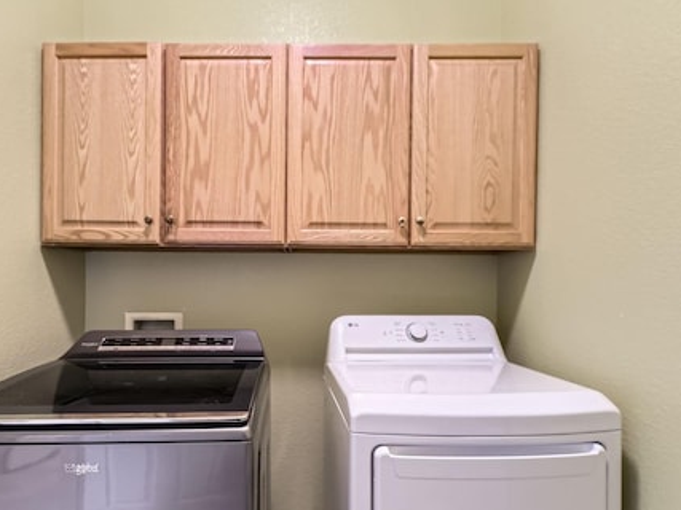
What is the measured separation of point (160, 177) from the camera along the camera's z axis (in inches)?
55.3

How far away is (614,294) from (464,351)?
0.53m

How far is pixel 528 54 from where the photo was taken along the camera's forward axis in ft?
5.10

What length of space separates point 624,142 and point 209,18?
153 cm

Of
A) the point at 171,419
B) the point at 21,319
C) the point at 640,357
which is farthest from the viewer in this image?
the point at 21,319

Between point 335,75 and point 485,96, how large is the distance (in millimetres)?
506

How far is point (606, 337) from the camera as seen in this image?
3.77ft

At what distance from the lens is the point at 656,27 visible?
104 cm

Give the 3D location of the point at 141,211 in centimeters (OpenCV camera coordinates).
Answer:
(-67, -14, 140)

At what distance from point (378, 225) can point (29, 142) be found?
1170 mm

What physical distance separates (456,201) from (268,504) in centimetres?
131

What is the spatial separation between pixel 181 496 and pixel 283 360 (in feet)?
3.19

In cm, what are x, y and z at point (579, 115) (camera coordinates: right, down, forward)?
(65, -38, 132)

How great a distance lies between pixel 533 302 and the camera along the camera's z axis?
1.55m

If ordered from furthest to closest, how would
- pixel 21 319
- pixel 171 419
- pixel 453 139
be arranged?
pixel 453 139
pixel 21 319
pixel 171 419

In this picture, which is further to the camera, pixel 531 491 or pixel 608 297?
pixel 608 297

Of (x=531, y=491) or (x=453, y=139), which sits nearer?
(x=531, y=491)

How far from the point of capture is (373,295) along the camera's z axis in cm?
181

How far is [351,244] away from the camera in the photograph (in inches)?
58.5

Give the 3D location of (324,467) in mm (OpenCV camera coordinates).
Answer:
(-64, 791, 1553)

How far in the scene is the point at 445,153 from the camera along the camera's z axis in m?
1.53

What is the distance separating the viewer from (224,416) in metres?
0.85

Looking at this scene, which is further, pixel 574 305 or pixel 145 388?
pixel 574 305
